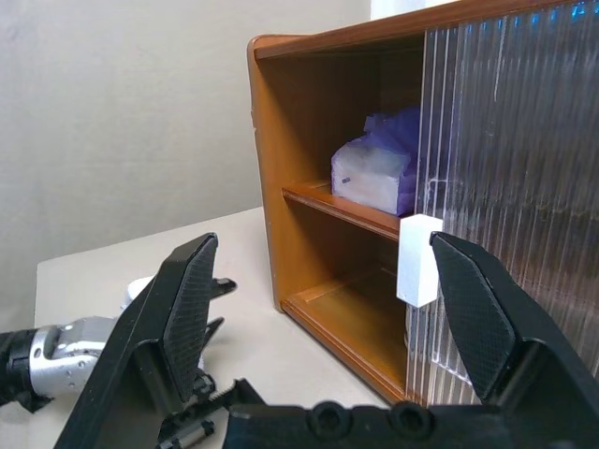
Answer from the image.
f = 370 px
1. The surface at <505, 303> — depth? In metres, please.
0.074 metres or so.
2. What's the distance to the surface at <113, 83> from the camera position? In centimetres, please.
Looks like 81.5 centimetres.
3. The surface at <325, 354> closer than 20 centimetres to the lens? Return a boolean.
False
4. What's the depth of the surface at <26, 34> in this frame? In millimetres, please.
That's 725 millimetres.
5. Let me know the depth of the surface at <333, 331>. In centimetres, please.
Around 37.4 centimetres.
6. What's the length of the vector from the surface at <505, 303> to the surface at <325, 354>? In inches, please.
Around 13.0 inches, point to point.
